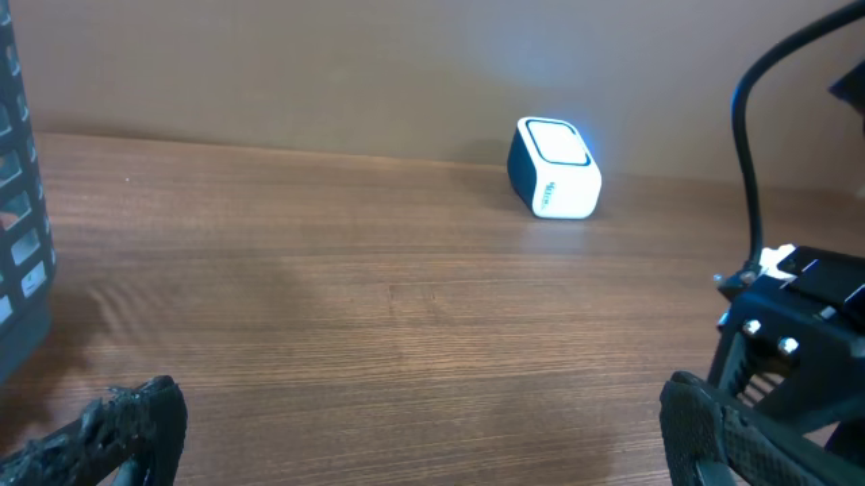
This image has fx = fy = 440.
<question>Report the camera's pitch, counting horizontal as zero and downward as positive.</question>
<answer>Roughly 33 degrees.</answer>
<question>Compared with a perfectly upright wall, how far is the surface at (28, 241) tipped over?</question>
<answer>Roughly 5 degrees.</answer>
